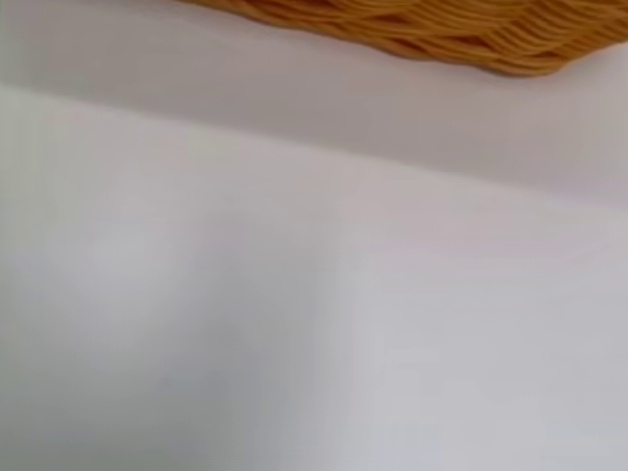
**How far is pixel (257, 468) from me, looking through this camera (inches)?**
10 inches

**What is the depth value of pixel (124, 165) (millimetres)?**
285 millimetres

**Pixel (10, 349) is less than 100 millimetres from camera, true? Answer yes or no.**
no

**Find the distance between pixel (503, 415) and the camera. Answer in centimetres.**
28 centimetres

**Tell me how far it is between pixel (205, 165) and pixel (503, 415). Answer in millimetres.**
107 millimetres

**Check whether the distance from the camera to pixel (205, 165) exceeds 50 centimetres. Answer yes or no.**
no

